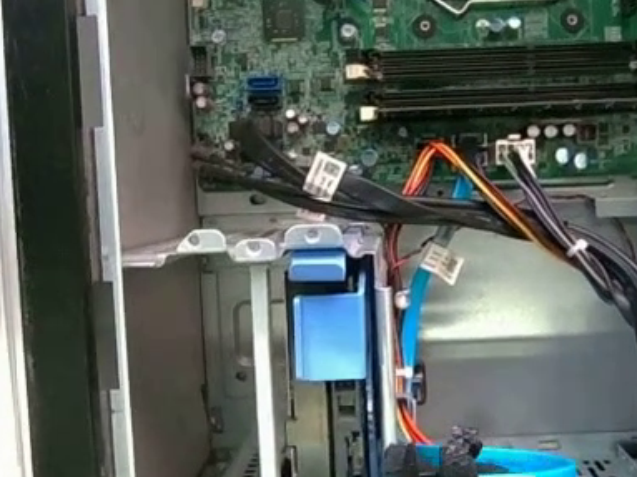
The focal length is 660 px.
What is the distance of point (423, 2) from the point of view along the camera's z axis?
326 millimetres

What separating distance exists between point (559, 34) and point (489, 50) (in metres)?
0.039

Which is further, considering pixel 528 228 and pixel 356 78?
pixel 356 78

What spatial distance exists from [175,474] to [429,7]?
0.825ft

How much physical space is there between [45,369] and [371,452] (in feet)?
0.329

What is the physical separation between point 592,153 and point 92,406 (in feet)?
0.839

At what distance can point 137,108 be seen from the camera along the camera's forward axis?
268 mm

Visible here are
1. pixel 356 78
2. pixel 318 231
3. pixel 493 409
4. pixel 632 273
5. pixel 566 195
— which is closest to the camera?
pixel 318 231

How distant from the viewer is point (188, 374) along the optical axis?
1.093 feet

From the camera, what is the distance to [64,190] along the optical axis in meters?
0.189

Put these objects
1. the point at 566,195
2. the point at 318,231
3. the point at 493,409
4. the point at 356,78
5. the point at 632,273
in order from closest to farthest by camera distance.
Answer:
1. the point at 318,231
2. the point at 632,273
3. the point at 356,78
4. the point at 566,195
5. the point at 493,409

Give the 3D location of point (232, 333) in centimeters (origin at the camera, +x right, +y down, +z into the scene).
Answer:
(-4.6, 5.1, 36.5)

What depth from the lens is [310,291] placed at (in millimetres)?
204

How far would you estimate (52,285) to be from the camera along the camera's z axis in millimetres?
192

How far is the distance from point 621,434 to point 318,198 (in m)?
0.218

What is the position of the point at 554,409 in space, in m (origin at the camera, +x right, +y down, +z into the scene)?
(0.130, 0.094, 0.352)

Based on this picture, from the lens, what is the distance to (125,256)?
0.705ft

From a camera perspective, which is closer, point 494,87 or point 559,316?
point 494,87

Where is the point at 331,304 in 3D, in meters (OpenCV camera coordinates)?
(0.004, 0.020, 0.202)

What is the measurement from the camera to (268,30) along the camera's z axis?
33.6 cm

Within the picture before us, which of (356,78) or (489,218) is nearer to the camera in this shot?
(489,218)

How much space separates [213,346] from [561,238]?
194 millimetres

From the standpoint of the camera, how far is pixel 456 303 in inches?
13.97
